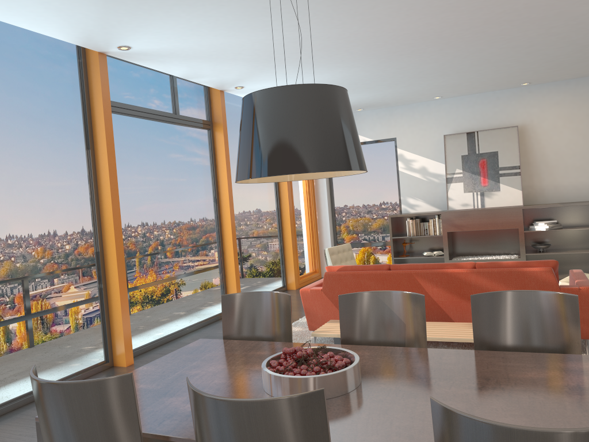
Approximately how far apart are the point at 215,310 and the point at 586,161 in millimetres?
6320

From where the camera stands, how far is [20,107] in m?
4.44

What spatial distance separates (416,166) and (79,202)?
6229mm

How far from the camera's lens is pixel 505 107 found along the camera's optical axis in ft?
28.5

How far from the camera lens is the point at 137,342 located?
5560 millimetres

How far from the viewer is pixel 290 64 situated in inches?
238

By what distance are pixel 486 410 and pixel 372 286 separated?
3021 millimetres

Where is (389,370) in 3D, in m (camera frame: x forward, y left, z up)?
(2.29, -0.43, -0.69)

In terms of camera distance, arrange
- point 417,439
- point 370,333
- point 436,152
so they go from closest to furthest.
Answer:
point 417,439
point 370,333
point 436,152

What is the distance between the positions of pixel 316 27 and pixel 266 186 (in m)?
4.01

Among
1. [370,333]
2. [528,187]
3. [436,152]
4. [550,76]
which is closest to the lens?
[370,333]

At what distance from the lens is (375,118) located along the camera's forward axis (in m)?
9.63

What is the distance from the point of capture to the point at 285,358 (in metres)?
2.30

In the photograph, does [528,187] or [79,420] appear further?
[528,187]

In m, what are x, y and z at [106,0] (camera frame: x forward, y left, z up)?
(3.87, 1.43, 1.64)

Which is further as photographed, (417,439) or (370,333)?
(370,333)

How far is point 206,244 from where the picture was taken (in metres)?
6.87

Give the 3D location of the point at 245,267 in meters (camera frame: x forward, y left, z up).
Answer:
(7.77, 0.75, -0.77)

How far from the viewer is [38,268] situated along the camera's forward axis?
4.50 metres

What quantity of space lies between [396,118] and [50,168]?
6.47m

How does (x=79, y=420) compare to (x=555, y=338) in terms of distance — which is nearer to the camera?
(x=79, y=420)

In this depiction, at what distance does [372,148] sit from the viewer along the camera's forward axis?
9.76m

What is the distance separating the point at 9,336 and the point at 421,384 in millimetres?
3577
